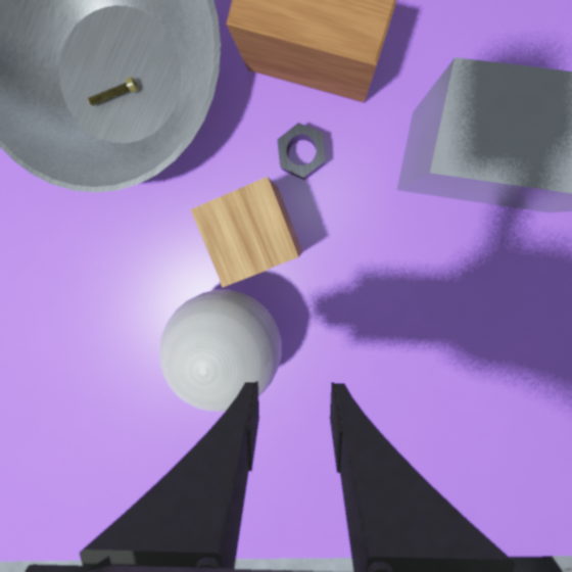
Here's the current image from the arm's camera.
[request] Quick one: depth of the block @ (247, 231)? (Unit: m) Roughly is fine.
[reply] 0.18 m.
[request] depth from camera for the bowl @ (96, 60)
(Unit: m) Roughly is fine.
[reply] 0.21 m.
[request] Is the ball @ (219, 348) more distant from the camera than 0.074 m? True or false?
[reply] True.
